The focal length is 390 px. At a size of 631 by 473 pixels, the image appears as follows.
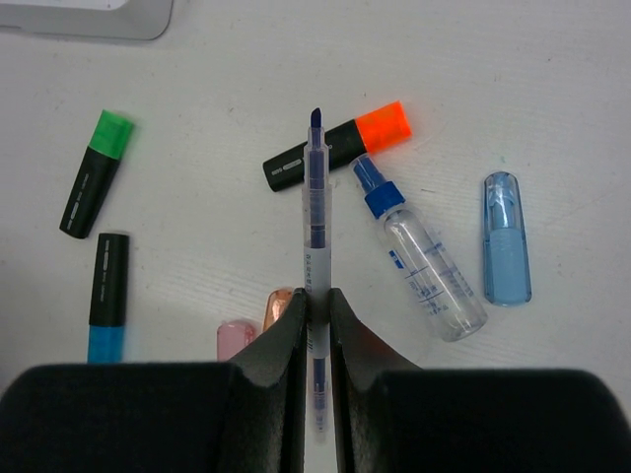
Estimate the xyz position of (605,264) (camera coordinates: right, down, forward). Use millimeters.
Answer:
(178, 14, 242)

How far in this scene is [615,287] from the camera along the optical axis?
0.789ft

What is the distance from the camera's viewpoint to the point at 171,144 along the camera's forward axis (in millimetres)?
306

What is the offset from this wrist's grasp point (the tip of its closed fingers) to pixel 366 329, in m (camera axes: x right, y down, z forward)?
(0.013, 0.005, -0.047)

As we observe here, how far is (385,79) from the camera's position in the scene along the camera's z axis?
27.2cm

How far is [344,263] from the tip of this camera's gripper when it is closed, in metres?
0.127

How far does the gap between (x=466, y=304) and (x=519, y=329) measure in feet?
0.161

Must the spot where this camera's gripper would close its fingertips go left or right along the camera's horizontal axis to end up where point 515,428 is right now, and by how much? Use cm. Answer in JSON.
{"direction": "right", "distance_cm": 1.7}

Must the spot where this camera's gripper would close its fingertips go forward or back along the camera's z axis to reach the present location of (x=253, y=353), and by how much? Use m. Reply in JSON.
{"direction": "back", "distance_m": 0.062}

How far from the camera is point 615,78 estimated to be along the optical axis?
0.796 ft

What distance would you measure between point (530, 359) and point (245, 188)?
0.229 meters

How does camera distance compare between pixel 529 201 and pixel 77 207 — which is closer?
pixel 529 201

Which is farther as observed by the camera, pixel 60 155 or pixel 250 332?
pixel 60 155

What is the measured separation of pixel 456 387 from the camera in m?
0.033

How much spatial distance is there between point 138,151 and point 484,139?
0.263 m

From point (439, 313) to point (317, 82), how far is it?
0.600ft

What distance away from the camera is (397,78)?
270mm

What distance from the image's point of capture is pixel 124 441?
30 mm

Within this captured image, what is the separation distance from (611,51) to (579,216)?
106mm

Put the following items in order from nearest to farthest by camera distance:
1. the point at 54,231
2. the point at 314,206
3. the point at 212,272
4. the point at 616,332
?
the point at 314,206, the point at 616,332, the point at 212,272, the point at 54,231

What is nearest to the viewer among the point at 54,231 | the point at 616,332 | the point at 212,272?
the point at 616,332

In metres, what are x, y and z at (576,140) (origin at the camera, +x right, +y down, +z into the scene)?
(0.163, -0.066, 0.247)

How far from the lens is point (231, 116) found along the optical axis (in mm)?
296

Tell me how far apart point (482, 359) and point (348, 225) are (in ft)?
0.417

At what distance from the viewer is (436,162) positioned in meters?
0.264

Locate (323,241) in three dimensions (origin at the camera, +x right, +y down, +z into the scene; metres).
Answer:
(0.000, 0.000, 0.135)

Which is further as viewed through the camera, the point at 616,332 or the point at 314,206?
the point at 616,332
